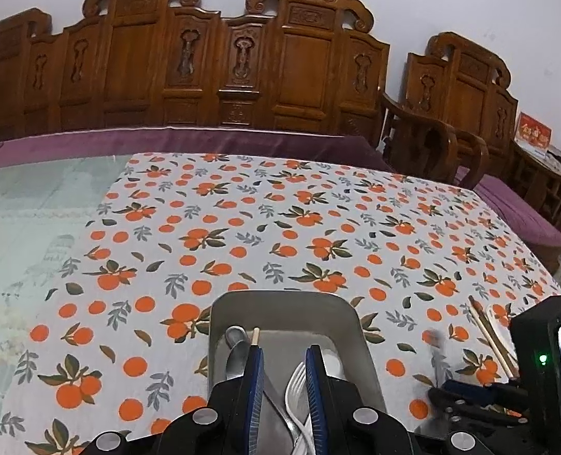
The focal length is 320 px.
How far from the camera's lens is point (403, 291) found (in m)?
0.37

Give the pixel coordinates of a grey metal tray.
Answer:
[287, 299]

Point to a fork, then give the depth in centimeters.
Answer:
(295, 391), 23.5 centimeters

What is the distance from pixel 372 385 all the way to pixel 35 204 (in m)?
0.57

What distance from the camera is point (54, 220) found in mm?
403

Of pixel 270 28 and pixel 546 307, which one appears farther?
pixel 270 28

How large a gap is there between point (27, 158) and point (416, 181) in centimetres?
124.3

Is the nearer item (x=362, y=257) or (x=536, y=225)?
(x=362, y=257)

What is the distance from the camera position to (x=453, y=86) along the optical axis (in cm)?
124.8

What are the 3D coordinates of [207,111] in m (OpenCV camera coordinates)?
(-0.287, -0.467, 1.190)

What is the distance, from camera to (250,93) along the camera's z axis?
1.19 metres

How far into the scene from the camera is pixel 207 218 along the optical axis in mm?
444

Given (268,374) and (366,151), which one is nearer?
(268,374)

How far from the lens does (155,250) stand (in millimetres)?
371

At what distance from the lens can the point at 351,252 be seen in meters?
0.42

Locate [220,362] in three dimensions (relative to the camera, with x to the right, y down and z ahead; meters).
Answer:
(-0.052, 0.115, 0.254)

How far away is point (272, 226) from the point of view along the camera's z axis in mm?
448

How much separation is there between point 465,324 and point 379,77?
1.19m

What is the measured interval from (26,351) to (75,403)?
0.277 ft
